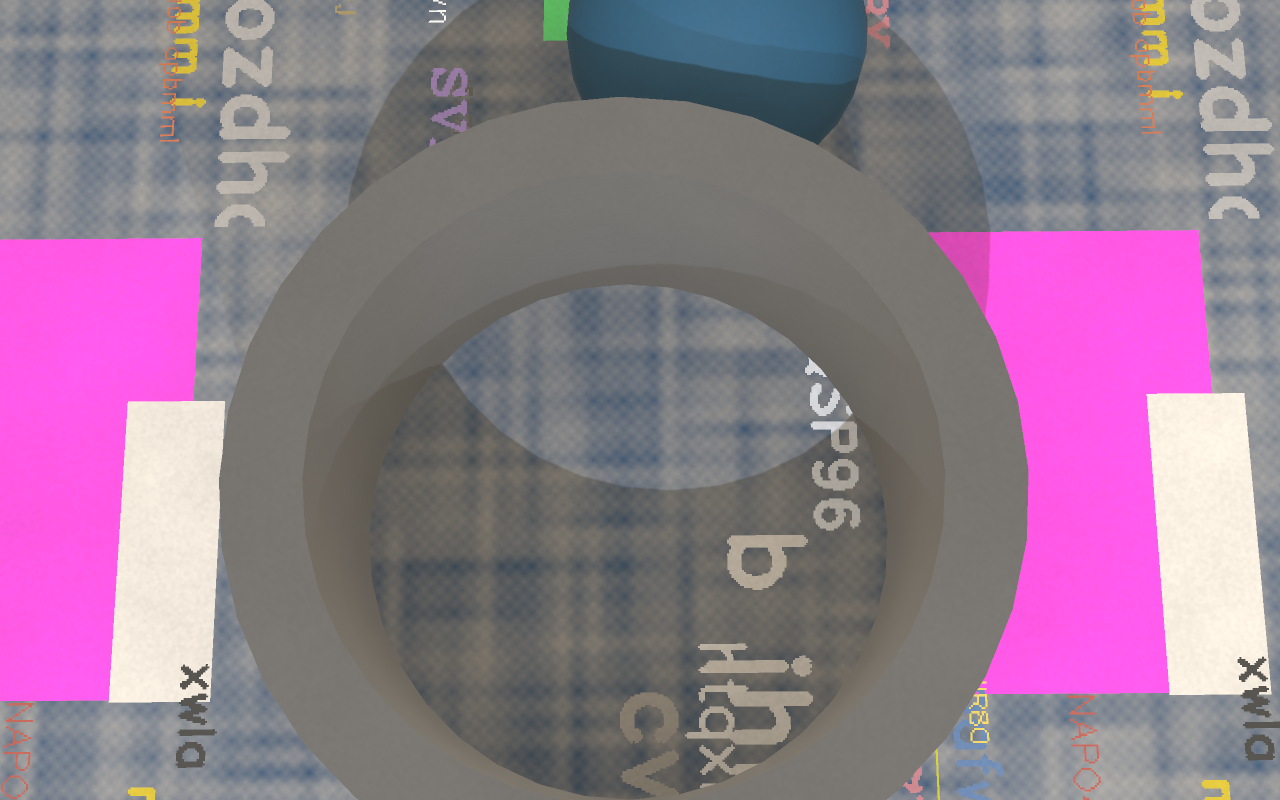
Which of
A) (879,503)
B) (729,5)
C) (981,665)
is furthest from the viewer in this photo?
(879,503)

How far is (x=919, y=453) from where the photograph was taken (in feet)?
0.689

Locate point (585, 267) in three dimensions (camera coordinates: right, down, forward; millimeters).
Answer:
(-8, -19, 240)

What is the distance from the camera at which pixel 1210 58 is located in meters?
0.258

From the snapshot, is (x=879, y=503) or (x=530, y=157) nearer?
(x=530, y=157)

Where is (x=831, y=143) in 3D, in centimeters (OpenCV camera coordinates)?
(3.0, -4.0, 25.5)

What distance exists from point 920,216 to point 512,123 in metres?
0.076

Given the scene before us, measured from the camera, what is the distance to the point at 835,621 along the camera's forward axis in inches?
9.39

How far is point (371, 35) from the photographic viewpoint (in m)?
0.259

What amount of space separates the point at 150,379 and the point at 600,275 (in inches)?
2.73

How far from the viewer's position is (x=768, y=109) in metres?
0.220

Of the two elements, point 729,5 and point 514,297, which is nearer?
point 729,5

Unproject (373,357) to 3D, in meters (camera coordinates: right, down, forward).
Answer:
(-0.035, -0.006, 0.216)

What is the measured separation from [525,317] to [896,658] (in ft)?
0.284

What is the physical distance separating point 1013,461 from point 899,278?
0.085 ft

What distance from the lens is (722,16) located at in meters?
0.214

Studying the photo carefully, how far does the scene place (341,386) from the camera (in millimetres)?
207

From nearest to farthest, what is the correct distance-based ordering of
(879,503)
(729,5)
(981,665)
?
(981,665), (729,5), (879,503)

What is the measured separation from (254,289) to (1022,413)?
0.117m

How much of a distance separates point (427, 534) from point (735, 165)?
75 millimetres

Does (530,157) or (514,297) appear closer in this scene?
(530,157)

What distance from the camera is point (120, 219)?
253mm

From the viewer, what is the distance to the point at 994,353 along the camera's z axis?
198 millimetres
